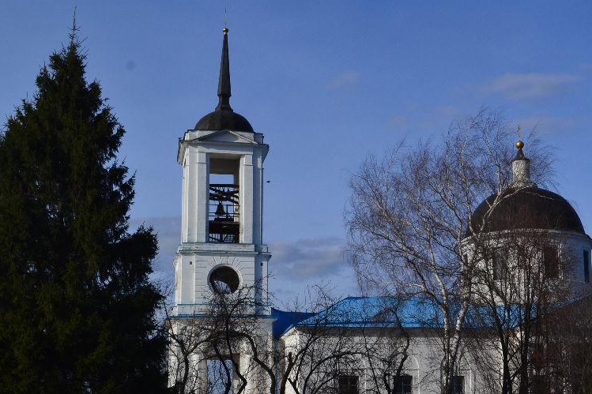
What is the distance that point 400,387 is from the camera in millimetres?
29962

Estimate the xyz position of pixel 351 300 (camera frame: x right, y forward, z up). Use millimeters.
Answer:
(2032, 32127, -3808)

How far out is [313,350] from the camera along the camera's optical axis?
2402cm

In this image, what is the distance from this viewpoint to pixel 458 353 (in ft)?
73.3

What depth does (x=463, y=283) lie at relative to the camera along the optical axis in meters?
21.3

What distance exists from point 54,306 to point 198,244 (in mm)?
13367

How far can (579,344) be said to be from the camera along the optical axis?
21702 mm

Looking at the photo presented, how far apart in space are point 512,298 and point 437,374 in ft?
31.5

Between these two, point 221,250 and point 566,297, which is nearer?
point 566,297

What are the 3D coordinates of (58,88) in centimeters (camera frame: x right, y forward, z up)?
(-472, 1819, 215)

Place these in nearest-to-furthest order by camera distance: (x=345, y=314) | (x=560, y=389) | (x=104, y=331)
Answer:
(x=104, y=331)
(x=560, y=389)
(x=345, y=314)

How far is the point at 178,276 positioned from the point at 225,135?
5010mm

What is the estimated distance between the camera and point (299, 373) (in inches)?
931

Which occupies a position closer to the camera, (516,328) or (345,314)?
(516,328)

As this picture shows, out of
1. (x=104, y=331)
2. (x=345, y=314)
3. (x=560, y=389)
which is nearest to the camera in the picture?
(x=104, y=331)

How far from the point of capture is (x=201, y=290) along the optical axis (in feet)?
96.1

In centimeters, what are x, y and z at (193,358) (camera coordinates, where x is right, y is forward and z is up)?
(-330, 2850, -524)

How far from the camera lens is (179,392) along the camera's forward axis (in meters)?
17.4

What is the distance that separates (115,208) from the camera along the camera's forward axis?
1713 centimetres

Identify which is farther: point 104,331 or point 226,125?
point 226,125

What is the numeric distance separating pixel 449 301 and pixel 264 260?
9.13m

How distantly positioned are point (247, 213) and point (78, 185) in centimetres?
1249

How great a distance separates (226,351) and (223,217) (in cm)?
524
